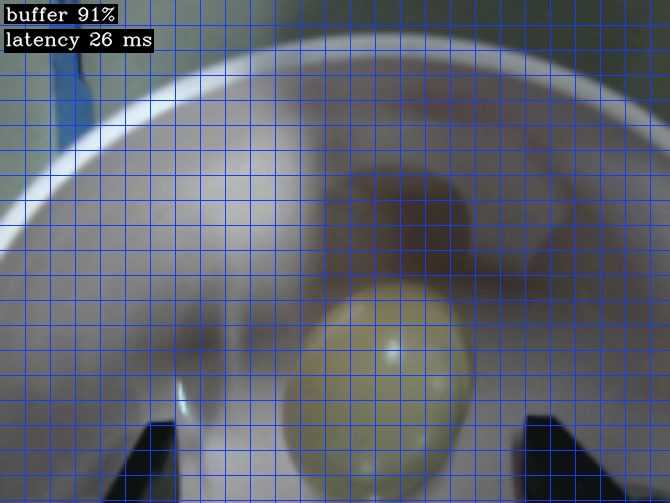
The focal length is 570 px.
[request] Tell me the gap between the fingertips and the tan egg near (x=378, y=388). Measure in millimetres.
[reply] About 34 millimeters
